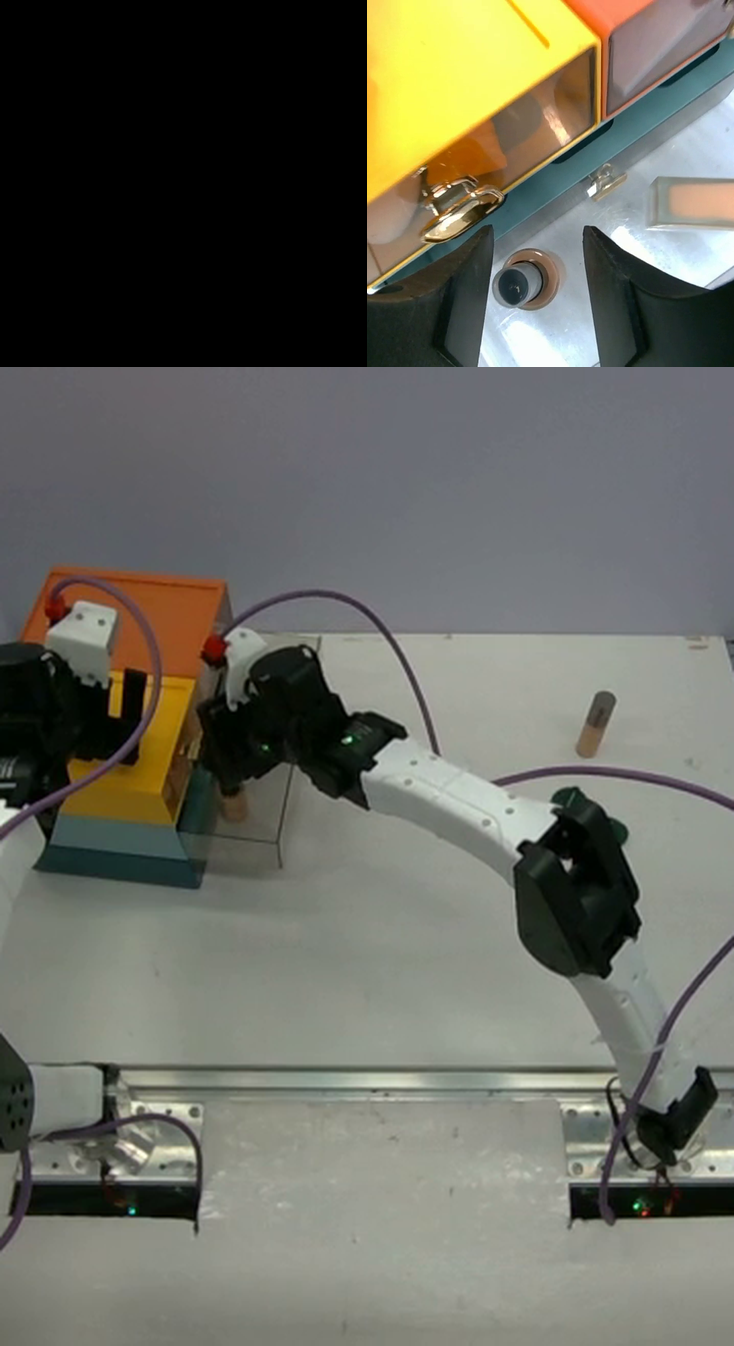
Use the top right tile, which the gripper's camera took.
forward gap from fingertips along the gripper's pointing direction to the rectangular beige foundation bottle at (709, 202) (metres) = 0.038
forward fingertip travel left to the small metal clasp at (605, 183) (metres) = 0.100
lateral gap from the gripper to the brown cylindrical bottle at (525, 282) (metres; use signs: + is right) = -0.005
the brown cylindrical bottle at (525, 282) distance to camera (metres) = 0.136
